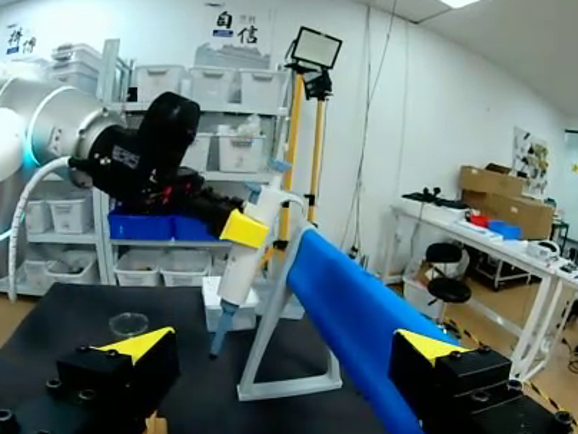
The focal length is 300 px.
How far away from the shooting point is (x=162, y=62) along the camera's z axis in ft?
6.47

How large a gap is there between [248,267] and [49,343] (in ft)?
1.58

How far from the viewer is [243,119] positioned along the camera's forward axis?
6.737 feet

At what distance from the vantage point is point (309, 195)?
81.20 inches

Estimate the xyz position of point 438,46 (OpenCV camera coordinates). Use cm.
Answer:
(161.0, -185.1, 259.4)

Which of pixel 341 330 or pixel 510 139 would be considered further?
pixel 510 139

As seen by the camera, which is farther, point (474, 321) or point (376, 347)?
point (474, 321)

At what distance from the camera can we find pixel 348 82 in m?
2.42

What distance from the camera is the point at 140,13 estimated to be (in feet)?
5.96

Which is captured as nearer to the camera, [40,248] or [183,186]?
[183,186]

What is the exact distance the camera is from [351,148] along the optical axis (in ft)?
8.39

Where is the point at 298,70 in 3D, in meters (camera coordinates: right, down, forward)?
(0.054, -0.842, 1.600)

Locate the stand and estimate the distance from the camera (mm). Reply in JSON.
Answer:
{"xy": [263, 334], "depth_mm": 373}

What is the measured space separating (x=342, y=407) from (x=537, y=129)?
4986 millimetres

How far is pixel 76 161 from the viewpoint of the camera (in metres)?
0.22

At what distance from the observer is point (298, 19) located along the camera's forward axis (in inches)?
85.74

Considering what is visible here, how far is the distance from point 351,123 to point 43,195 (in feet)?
8.74

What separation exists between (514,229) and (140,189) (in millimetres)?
2106
